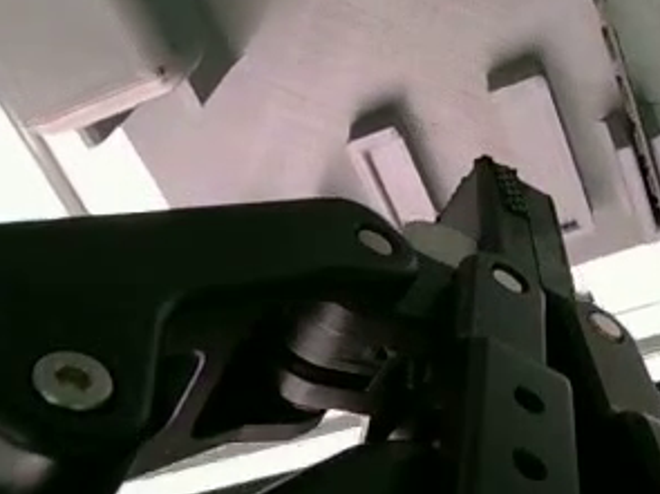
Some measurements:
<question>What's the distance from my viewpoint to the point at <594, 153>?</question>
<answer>11.0 inches</answer>
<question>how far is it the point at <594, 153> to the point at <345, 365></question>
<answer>7.6 inches</answer>
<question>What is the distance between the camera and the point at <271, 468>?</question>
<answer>14.7 inches</answer>
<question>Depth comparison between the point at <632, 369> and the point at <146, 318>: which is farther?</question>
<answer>the point at <632, 369></answer>
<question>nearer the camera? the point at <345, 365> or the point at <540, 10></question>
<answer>the point at <345, 365></answer>
